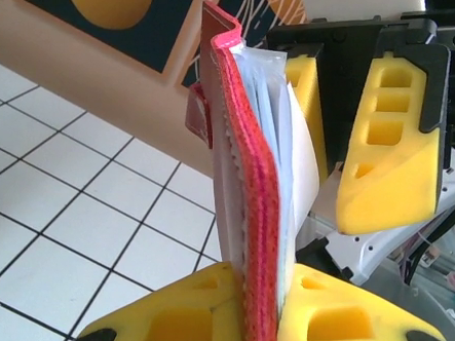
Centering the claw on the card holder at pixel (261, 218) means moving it 1mm to the right and 32mm up.
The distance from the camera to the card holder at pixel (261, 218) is 66mm.
